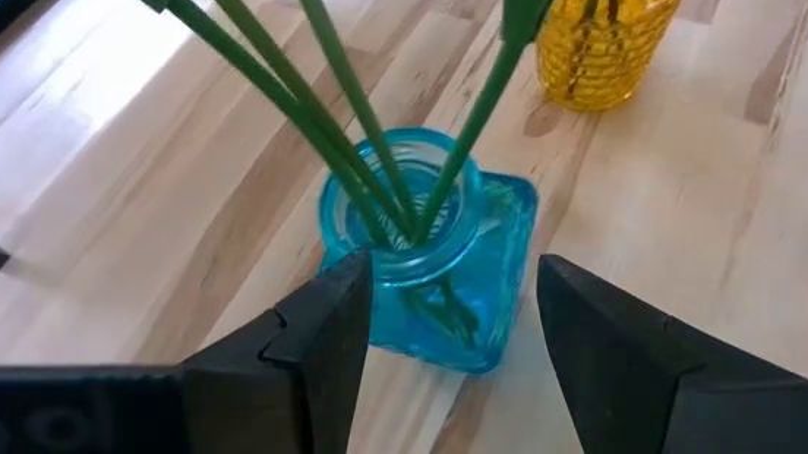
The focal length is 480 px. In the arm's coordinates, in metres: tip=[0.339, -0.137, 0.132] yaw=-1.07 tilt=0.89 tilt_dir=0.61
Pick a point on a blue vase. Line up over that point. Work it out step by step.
Blue vase: at (431, 271)
Where the gripper would land: (469, 318)
Gap right in the image: about -0.007 m
Gap up in the image: about 0.005 m
Image right, in the arm's axes = (cos(yaw), sin(yaw)) = (cos(-1.07), sin(-1.07)) = (0.480, -0.877)
Image up, in the arm's axes = (-sin(yaw), cos(yaw)) = (0.877, 0.480)
Move = gap right * image right + gap up * image up = -0.007 * (0.480, -0.877) + 0.005 * (0.877, 0.480) = (0.001, 0.009) m
New position = tip + move = (0.339, -0.137) + (0.001, 0.009) = (0.340, -0.128) m
Distance to move = sqrt(0.001^2 + 0.009^2) = 0.009 m
Lined up before moving (within 0.02 m)? 0.009 < 0.02, so yes
